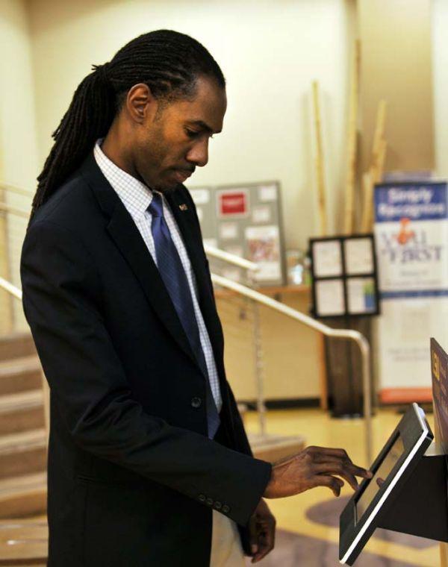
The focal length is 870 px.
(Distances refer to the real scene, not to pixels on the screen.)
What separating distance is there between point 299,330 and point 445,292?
4.39 ft

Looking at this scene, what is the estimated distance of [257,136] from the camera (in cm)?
748

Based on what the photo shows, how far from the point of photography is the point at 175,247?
64.6 inches

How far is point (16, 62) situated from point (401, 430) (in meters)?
6.62

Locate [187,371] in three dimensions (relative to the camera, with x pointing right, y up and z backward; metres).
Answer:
(-0.06, -0.15, -1.52)

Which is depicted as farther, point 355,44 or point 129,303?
point 355,44

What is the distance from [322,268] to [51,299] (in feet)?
18.2

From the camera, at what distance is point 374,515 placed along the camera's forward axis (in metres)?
1.27

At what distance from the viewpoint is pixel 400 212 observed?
6633mm

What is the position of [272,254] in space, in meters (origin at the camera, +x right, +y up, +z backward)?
(0.40, 0.24, -7.25)

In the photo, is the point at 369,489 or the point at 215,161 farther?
the point at 215,161

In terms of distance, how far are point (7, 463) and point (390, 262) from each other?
10.9ft

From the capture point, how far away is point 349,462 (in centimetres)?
141

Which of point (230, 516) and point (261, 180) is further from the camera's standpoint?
point (261, 180)

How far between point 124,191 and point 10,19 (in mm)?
6272

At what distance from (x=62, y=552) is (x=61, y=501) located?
0.09 m

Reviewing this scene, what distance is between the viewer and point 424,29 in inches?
275

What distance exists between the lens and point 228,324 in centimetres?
737

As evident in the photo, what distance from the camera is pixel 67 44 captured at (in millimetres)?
7648

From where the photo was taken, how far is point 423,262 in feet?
21.8

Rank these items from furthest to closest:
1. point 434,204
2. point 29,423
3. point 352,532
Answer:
point 434,204
point 29,423
point 352,532

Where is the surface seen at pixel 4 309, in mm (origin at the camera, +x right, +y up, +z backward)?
(-1616, -196, -6445)

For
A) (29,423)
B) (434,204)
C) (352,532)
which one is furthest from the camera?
(434,204)
